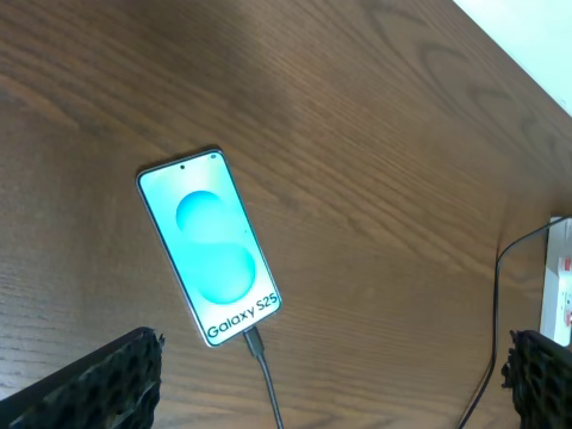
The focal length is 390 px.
1. What's the minimum gripper opening that fits around the phone? Tell me briefly.
68 millimeters wide.
2. The phone: how long? Tell me briefly.
around 144 millimeters
3. What's the range from the camera to the phone? Tell me briefly.
Approximately 295 millimeters.
